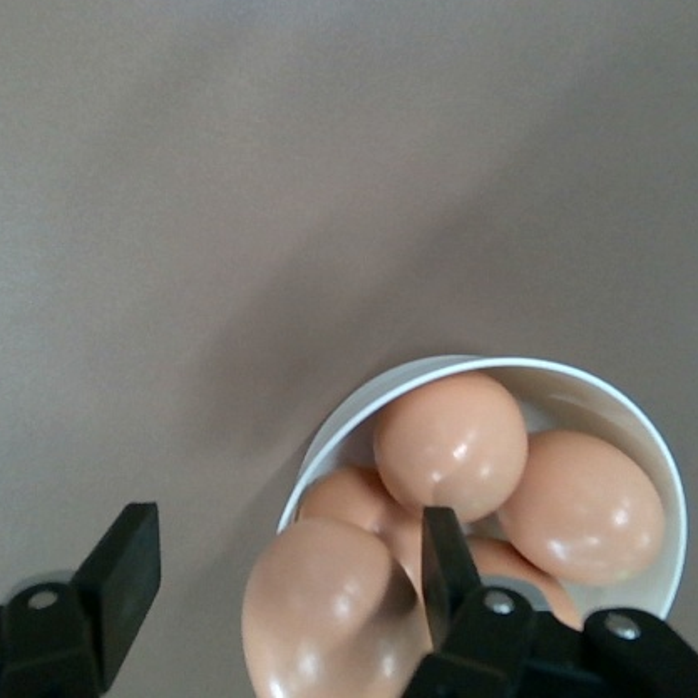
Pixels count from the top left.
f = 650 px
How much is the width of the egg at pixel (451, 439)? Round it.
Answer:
Somewhere near 4 centimeters.
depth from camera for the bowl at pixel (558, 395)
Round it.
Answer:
Close to 19 centimeters.
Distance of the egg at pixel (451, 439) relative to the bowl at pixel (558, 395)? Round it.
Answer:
5 centimeters
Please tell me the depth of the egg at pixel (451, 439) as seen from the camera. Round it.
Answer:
17 centimeters from the camera.
